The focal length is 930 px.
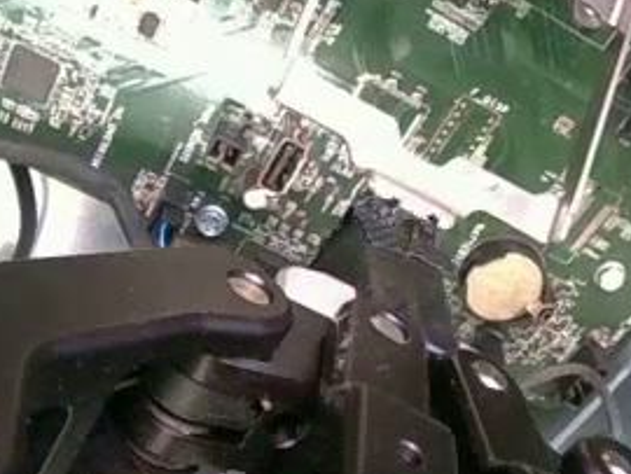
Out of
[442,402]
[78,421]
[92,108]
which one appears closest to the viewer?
[78,421]

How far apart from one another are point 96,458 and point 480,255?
143 millimetres

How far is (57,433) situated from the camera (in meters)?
0.095

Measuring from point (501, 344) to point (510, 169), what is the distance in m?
0.050

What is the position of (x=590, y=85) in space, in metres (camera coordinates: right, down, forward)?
(0.061, -0.034, 0.210)

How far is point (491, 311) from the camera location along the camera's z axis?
0.234m

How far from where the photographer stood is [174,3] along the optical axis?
7.99 inches

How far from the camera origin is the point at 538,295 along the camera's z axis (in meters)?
0.232

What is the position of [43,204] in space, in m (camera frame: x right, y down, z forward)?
(-0.070, -0.008, 0.242)

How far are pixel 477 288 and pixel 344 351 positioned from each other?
0.119m

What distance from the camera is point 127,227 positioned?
0.674ft

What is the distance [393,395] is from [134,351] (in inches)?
1.28

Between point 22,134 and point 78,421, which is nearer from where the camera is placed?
point 78,421

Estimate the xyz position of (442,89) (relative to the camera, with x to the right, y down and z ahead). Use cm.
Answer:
(2.8, -3.3, 21.1)

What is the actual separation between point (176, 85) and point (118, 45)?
0.015m

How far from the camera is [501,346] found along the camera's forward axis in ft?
0.797

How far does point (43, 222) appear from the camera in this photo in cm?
24.5

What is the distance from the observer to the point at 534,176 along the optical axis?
0.726ft

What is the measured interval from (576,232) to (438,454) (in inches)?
5.70

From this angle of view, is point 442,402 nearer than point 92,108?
Yes

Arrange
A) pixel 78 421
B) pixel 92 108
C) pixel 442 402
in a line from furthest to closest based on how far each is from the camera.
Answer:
pixel 92 108 > pixel 442 402 > pixel 78 421

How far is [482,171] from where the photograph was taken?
0.221 metres

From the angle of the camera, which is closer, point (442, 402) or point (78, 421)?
point (78, 421)
